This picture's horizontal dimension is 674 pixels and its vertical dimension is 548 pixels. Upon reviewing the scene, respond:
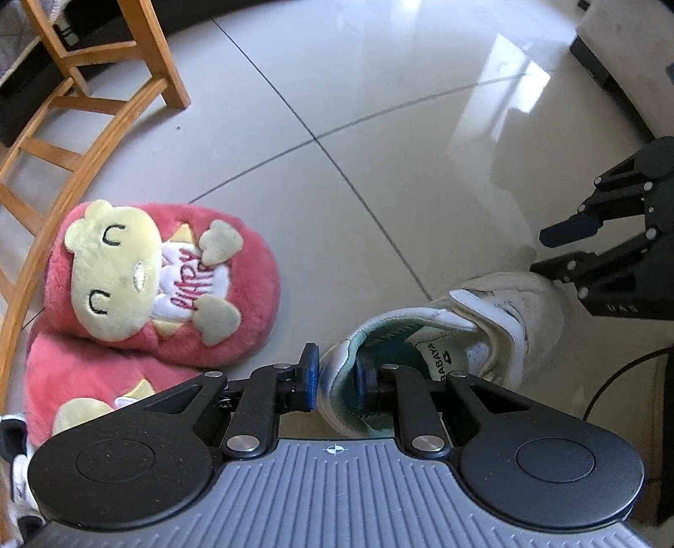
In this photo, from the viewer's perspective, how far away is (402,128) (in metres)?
0.25

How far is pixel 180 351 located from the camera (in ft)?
0.51

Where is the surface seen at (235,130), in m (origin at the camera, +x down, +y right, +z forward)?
(-0.133, -0.091, 0.254)

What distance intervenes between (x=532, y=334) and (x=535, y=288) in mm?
31

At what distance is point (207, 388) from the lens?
0.08m

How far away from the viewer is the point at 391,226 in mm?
227

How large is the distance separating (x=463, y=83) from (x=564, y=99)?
0.543 feet

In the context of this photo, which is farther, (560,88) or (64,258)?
(560,88)

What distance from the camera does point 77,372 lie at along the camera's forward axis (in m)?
0.12

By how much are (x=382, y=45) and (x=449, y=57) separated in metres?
0.08

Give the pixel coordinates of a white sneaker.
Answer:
(497, 329)

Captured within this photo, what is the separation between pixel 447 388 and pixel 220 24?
1.630 feet

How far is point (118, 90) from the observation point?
0.28m

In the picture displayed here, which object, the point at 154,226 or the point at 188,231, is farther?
the point at 188,231

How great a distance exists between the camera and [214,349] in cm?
15.9

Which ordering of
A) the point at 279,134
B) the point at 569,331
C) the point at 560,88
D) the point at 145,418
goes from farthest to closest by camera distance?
the point at 560,88 > the point at 279,134 > the point at 569,331 > the point at 145,418

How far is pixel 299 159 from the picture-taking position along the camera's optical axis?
0.798 ft

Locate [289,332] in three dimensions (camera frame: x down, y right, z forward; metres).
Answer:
(0.036, -0.030, 0.204)
